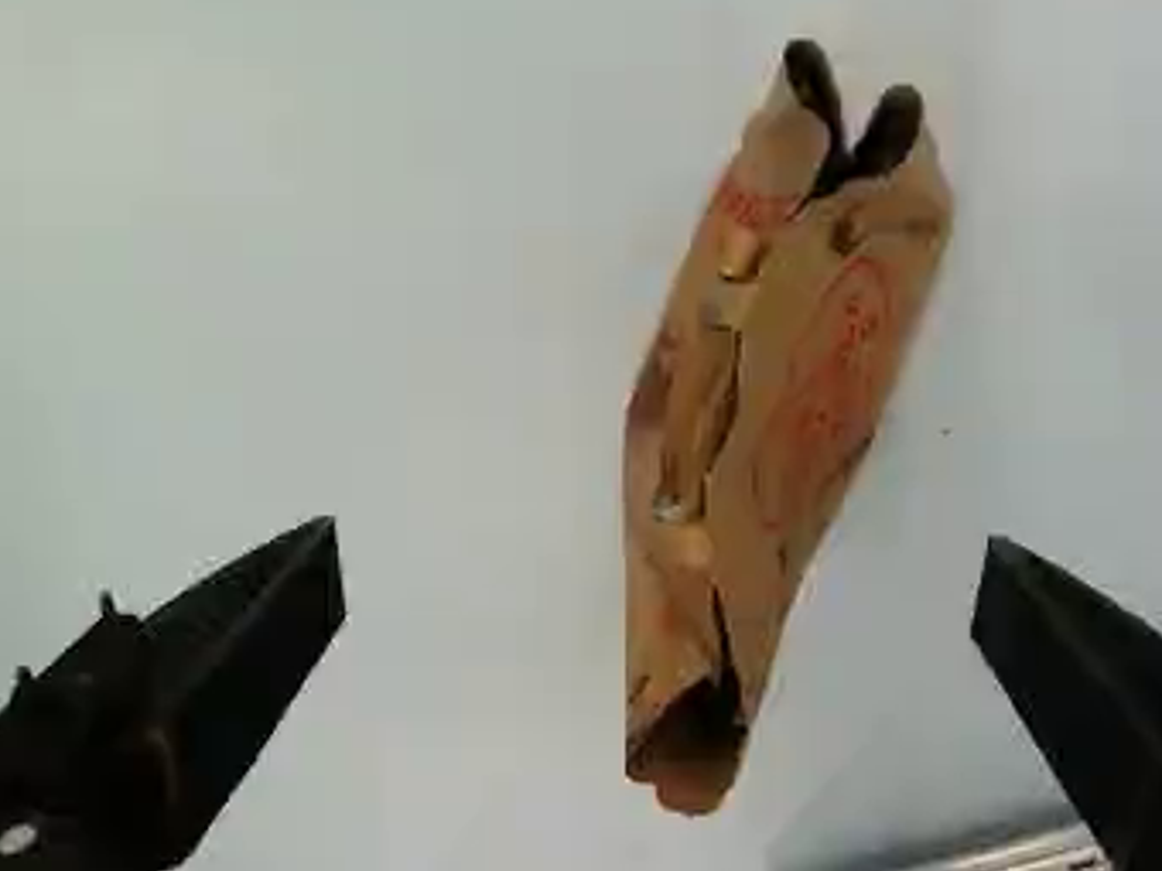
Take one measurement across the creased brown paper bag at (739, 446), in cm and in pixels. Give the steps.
True size ≈ 30.5 cm
Opposite edges: (625, 742), (855, 146)
Size in pixels = √((855 − 625)² + (742 − 146)²) = 639 px
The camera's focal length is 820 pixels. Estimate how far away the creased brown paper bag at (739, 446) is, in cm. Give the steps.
Depth = focal length × true size / size in pixels = 820 × 30.5 / 639 = 39.1 cm
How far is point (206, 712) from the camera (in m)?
0.132
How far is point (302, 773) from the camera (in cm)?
84.6
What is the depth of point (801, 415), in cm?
49.2
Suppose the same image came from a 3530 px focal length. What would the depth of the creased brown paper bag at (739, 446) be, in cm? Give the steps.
Depth = focal length × true size / size in pixels = 3530 × 30.5 / 639 = 168.5 cm
